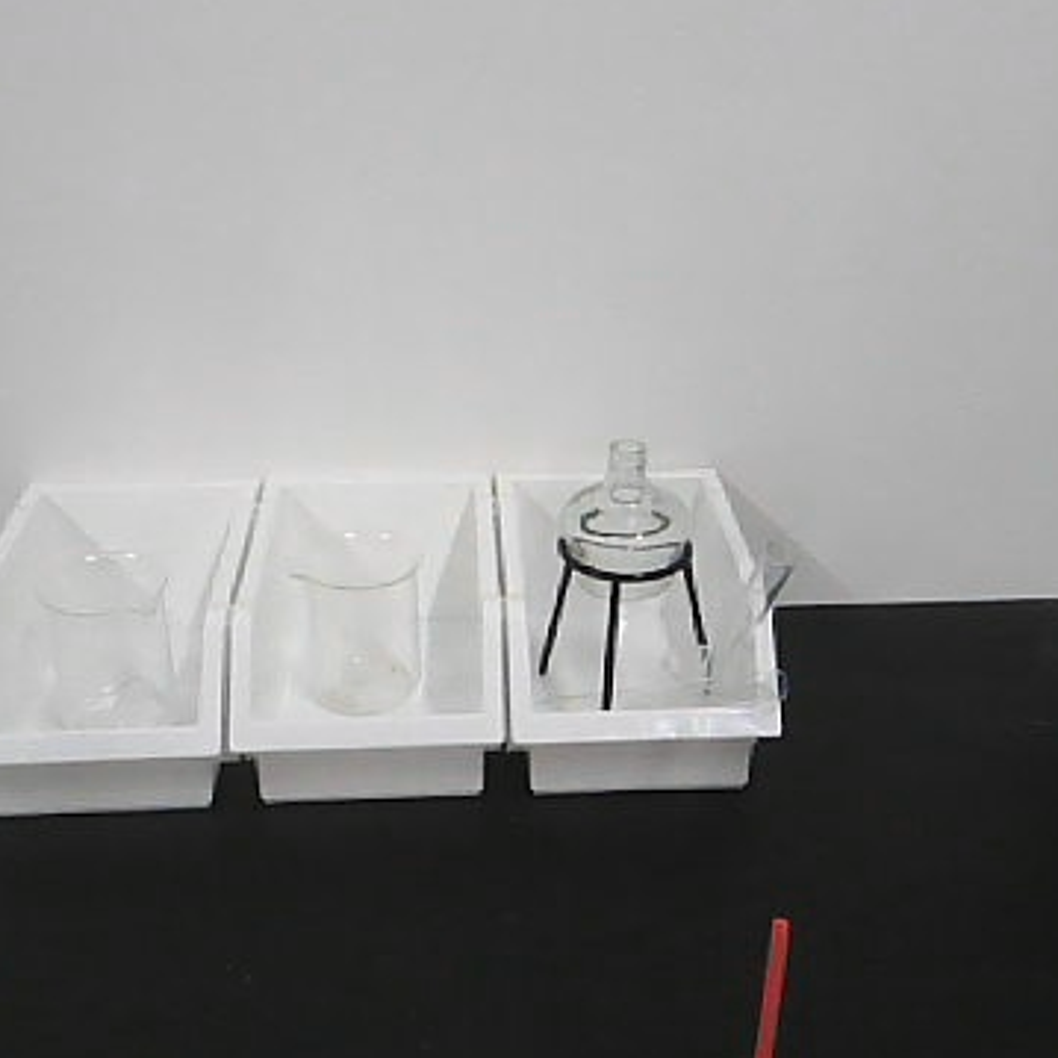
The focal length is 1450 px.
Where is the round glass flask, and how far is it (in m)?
(626, 540), 0.893 m
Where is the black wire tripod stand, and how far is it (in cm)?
(617, 576), 86.5 cm
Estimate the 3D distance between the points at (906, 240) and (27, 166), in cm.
56.3
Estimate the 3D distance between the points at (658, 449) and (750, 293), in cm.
12.4
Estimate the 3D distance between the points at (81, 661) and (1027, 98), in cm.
71.1
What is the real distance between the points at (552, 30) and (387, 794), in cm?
46.9
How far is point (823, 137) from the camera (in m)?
0.922
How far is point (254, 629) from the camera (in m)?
0.828
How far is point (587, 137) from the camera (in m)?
0.914
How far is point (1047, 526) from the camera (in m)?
1.052
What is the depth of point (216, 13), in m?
0.870
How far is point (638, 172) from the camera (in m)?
0.924
